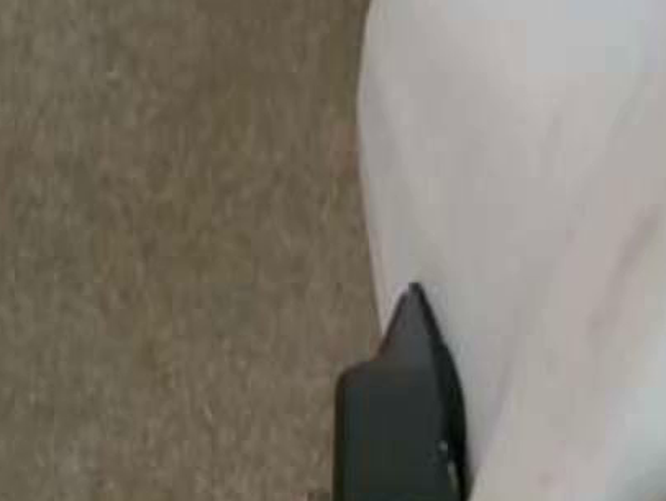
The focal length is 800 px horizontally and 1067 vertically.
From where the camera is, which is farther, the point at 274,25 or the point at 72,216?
the point at 274,25

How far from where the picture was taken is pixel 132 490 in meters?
0.36

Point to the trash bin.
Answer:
(632, 87)

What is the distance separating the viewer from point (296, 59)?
1.505 ft

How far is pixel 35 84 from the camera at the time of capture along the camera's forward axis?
39.0cm

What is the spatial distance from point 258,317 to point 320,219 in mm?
58

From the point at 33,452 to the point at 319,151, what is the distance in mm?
192

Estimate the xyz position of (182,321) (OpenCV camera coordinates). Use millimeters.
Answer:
(-72, 26, 391)

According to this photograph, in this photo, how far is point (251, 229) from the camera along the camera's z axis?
42.0 centimetres

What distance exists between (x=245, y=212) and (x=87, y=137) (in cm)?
8.1

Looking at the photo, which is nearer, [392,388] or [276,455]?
[392,388]

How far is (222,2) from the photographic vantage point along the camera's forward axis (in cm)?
44.8

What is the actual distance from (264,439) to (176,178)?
108 millimetres

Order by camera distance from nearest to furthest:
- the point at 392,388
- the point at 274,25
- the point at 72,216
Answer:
the point at 392,388 < the point at 72,216 < the point at 274,25

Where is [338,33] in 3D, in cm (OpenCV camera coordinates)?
(0.4, -9.4, 47.7)

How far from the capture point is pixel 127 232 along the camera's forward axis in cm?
39.1

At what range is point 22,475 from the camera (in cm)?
34.3

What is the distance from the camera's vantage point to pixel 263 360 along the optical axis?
1.324 ft
